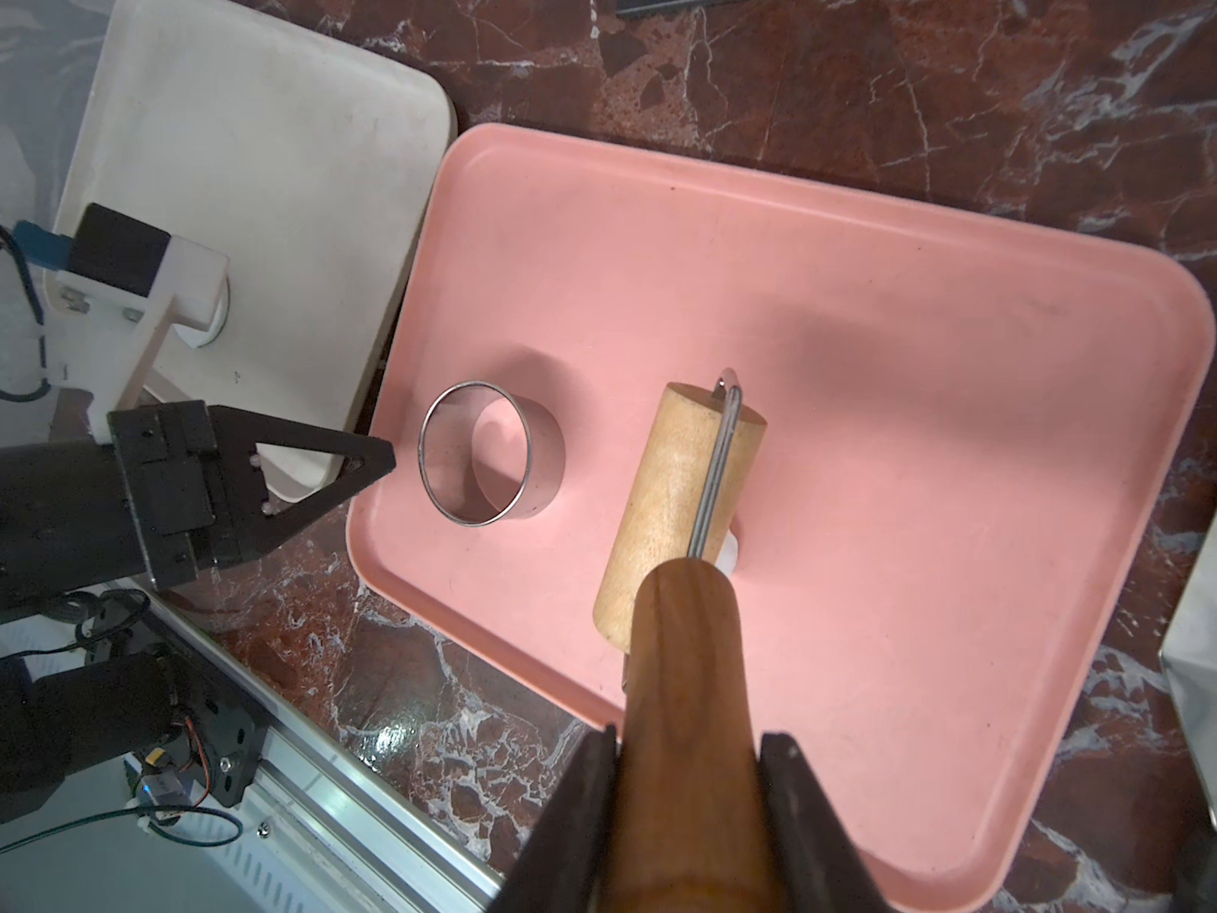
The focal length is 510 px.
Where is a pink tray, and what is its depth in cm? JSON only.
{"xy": [972, 363], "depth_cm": 22.2}
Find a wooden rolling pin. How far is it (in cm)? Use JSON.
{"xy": [658, 518], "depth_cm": 17.5}
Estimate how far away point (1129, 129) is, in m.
0.208
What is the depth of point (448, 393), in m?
0.268
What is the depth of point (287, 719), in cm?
35.5
